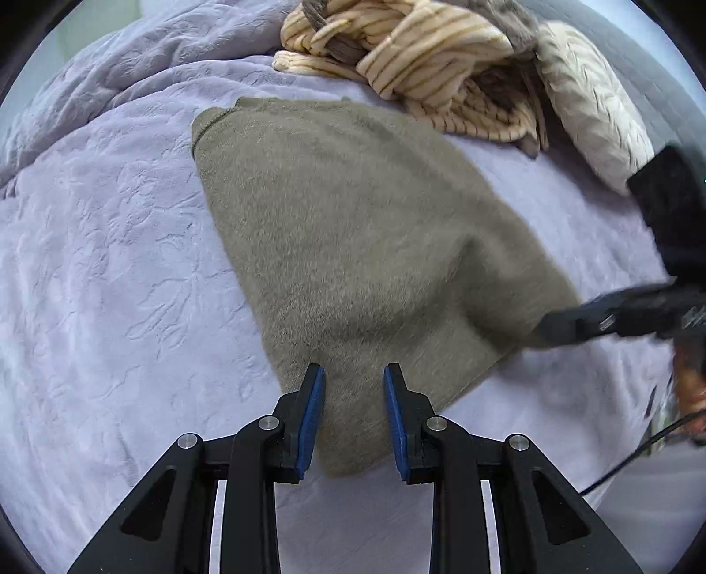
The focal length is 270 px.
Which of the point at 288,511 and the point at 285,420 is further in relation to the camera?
the point at 288,511

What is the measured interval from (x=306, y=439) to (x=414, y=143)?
0.790ft

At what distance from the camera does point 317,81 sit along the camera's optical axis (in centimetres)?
27.6

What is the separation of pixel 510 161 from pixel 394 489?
0.410m

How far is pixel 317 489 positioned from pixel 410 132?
0.298m

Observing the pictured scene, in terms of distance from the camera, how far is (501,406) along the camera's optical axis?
0.619 ft

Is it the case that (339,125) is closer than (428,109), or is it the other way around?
(339,125)

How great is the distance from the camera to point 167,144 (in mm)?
206

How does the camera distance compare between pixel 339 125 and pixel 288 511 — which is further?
pixel 339 125

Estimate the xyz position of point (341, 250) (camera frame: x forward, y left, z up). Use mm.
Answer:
(168, 7, 31)

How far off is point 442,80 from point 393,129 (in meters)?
0.109

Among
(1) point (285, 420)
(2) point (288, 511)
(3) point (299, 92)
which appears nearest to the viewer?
(1) point (285, 420)

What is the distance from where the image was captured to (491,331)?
177mm

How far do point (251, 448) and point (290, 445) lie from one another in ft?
0.039

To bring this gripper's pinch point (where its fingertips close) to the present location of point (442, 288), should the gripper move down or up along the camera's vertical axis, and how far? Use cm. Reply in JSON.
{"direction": "up", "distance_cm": 4.2}

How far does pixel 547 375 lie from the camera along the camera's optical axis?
0.206 metres

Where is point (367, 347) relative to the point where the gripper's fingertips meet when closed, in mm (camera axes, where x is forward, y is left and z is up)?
(23, -8, 7)

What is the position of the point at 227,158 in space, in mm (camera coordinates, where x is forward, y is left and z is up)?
(179, 100, 111)

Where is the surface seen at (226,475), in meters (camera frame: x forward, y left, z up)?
(0.063, 0.038, -0.053)

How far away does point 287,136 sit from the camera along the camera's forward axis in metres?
0.188

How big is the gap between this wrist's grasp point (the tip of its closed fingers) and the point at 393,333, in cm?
4.0

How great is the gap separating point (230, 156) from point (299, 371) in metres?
0.171

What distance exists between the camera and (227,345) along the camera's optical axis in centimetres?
16.9

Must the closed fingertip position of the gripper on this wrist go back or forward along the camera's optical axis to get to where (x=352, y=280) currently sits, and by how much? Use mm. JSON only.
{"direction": "forward", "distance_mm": 29}

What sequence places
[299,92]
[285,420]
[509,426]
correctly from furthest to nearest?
1. [299,92]
2. [509,426]
3. [285,420]

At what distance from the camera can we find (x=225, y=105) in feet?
0.779

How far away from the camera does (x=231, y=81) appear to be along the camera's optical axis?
252 mm
